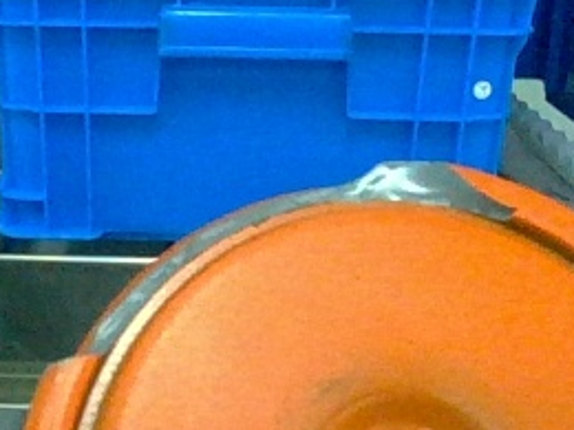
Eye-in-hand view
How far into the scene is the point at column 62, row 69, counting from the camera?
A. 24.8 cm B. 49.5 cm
B

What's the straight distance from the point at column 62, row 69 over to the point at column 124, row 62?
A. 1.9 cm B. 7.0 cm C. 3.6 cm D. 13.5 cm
C

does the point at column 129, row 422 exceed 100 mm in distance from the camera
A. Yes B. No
B

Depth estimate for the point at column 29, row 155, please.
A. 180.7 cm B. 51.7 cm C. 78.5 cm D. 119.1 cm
B

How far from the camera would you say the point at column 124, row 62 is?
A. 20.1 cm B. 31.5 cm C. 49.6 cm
C

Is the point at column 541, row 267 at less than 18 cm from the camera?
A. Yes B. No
A

